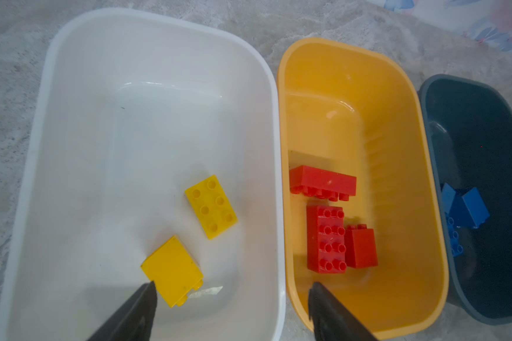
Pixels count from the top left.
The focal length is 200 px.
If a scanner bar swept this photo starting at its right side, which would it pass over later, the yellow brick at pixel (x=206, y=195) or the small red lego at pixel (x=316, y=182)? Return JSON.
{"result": "the yellow brick"}
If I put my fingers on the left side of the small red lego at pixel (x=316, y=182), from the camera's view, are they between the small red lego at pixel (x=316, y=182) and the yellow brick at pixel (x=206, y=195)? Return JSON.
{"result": "yes"}
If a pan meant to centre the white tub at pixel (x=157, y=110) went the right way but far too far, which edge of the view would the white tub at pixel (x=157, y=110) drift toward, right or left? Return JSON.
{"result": "right"}
